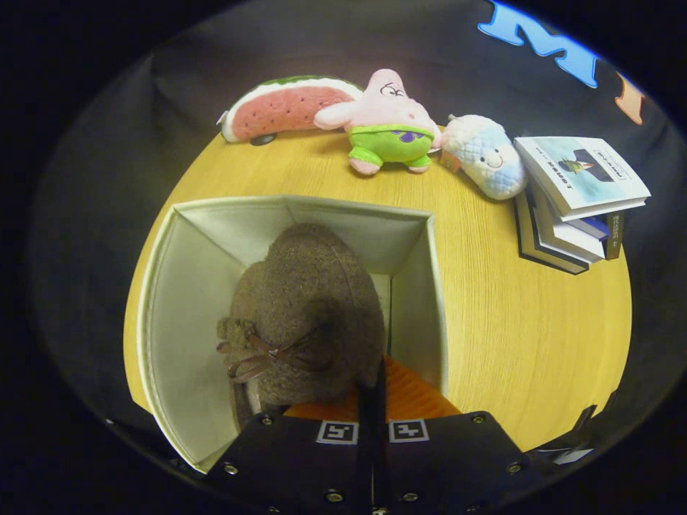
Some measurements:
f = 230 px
**Point (271, 175) vs the pale blue-and-white plush seen at (486, 154): is the first one nearer the camera? True or false?**
False

**Which of these two is further from the camera: the light wooden bench seen at (519, 315), point (180, 304)?**
The light wooden bench seen at (519, 315)

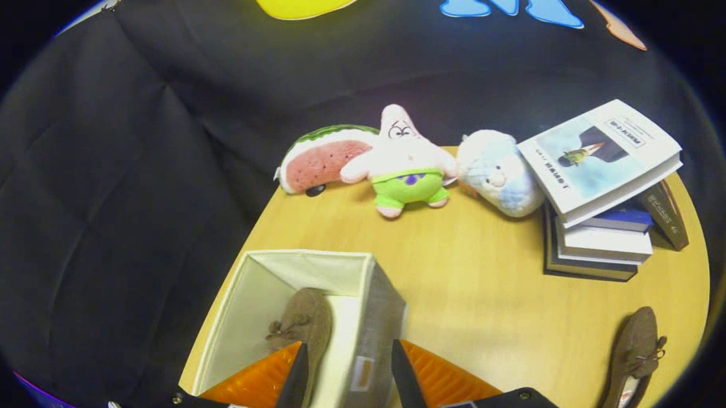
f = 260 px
**The watermelon slice seen at (322, 159) vs the pale blue-white animal seen at (498, 170): is the first one nearer the camera? True or false?**
False

**Which of these two is further from the camera: point (483, 146), point (258, 350)?**
Point (483, 146)

